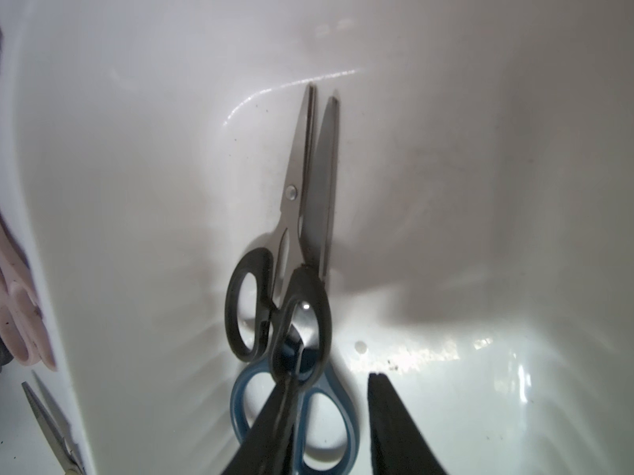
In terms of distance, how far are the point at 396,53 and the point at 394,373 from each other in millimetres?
117

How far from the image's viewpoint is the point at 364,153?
0.335 ft

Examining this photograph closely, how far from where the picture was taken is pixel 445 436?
0.373 ft

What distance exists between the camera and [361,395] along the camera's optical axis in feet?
0.404

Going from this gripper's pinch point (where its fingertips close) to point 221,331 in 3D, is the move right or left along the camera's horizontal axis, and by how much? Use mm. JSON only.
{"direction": "left", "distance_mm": 56}

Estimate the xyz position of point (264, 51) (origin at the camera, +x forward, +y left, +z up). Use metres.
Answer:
(0.099, 0.019, 0.064)

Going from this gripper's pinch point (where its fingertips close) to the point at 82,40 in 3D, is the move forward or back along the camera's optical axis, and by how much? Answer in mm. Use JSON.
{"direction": "back", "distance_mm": 21}

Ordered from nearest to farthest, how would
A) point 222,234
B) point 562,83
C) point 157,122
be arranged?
point 562,83 → point 157,122 → point 222,234

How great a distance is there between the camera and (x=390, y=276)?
0.108 m

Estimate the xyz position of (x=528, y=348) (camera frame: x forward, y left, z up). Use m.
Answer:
(0.095, -0.078, -0.038)

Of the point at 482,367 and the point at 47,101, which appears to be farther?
the point at 482,367

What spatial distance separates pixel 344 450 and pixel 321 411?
0.80 inches

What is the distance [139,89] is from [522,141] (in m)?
0.128

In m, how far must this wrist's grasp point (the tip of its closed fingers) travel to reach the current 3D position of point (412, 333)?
0.040

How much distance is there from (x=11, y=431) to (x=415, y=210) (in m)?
0.405

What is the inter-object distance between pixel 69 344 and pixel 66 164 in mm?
54

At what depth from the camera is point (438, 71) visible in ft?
0.286

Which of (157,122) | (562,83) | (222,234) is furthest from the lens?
(222,234)

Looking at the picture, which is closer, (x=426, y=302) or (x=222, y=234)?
(x=426, y=302)

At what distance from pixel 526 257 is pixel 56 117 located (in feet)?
0.505

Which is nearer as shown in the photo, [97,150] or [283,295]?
[97,150]

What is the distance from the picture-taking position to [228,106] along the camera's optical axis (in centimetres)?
11.7

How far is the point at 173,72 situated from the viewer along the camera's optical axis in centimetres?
9.5

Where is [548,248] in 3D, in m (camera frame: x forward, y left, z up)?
(0.086, -0.077, -0.003)

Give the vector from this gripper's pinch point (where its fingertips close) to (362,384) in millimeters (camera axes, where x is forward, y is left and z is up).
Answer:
(27, -17, -13)

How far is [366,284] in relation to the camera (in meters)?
0.112

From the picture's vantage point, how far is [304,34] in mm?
92
